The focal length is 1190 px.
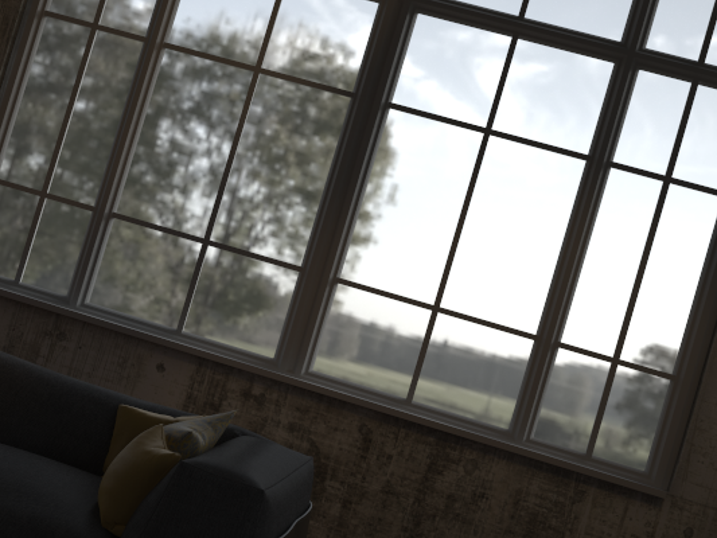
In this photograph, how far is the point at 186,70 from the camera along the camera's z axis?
688cm

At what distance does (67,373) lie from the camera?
22.0 feet

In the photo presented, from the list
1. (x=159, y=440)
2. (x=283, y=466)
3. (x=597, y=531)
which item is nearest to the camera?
(x=159, y=440)

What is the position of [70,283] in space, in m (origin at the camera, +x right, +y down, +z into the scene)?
(-1.67, 0.08, 6.81)

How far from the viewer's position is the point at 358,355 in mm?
6705

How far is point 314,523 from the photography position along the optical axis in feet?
21.6

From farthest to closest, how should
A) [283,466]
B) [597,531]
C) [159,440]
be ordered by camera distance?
[597,531]
[283,466]
[159,440]

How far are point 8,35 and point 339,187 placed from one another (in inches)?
84.7

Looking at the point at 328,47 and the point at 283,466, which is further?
the point at 328,47

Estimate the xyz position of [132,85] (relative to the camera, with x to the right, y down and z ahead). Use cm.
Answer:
(-132, -107, 687)

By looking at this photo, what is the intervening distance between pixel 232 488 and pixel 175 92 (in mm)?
4052

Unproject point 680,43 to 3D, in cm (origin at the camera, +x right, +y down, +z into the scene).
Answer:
(176, -124, 675)

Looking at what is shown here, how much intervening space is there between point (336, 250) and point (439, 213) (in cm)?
61

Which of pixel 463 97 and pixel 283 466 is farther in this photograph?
pixel 463 97

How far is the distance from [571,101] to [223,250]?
2114 millimetres

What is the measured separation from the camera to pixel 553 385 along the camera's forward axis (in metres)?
6.64

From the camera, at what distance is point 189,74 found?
687 cm

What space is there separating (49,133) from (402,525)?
3.02m

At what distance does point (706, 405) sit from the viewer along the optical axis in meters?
6.53

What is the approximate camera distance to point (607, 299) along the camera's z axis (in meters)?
6.67

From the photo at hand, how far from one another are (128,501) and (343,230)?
3.49 m

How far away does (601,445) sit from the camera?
6607mm

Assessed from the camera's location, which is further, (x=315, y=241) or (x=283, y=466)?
(x=315, y=241)
